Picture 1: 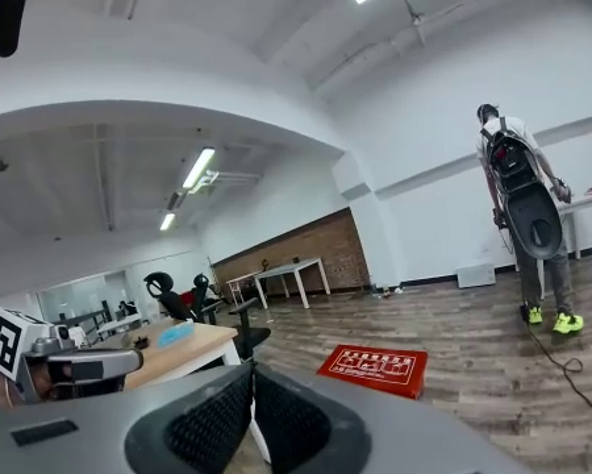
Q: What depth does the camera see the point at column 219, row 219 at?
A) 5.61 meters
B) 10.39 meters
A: A
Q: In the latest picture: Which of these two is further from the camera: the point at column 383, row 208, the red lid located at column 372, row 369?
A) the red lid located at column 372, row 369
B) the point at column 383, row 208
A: B
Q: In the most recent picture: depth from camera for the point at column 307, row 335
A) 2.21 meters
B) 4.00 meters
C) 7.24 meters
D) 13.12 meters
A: A
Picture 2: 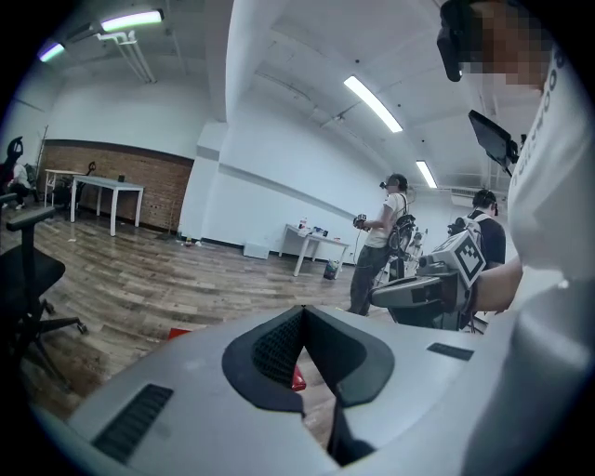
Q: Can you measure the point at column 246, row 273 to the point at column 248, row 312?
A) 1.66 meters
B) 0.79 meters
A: B
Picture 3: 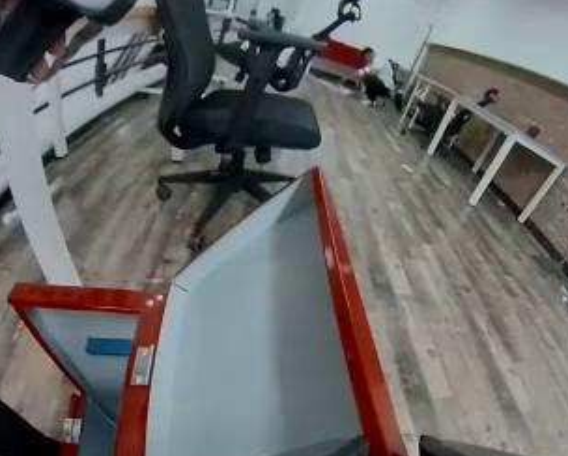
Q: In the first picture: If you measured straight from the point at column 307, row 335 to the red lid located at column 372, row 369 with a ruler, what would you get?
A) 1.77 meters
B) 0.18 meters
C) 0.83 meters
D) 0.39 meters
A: A
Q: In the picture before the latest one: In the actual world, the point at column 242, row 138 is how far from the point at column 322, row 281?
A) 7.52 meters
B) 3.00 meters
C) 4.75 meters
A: B
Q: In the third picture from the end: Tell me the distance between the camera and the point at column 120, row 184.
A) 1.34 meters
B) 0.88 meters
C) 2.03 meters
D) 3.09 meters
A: D
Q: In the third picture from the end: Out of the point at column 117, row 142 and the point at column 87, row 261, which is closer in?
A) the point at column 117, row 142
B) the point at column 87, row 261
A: A
